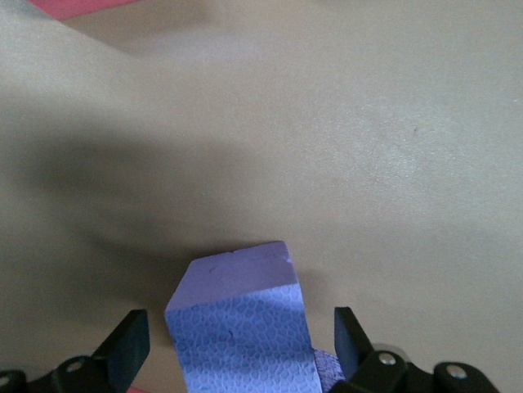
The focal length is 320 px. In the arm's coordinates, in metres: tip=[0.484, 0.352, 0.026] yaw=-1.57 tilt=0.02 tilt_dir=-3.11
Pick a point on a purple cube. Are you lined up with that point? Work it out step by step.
Purple cube: pixel (237, 323)
Where the gripper would land: (242, 313)
Error right in the picture ≈ 0.000 m
Error up in the picture ≈ 0.011 m (measured parallel to the ground, though from here the point appears below the landing spot)
Picture right, in the arm's axes = (cos(yaw), sin(yaw)) = (cos(-1.57), sin(-1.57)) = (0.001, -1.000)
Picture up, in the arm's axes = (-sin(yaw), cos(yaw)) = (1.000, 0.001)
Move = error right × picture right + error up × picture up = 0.000 × (0.001, -1.000) + 0.011 × (1.000, 0.001) = (0.011, 0.000) m
New position = tip + move = (0.484, 0.352) + (0.011, 0.000) = (0.495, 0.352) m
Length of the move = √(0.011² + 0.000²) = 0.011 m
Lined up (within 0.02 m)? 0.011 < 0.02, so yes
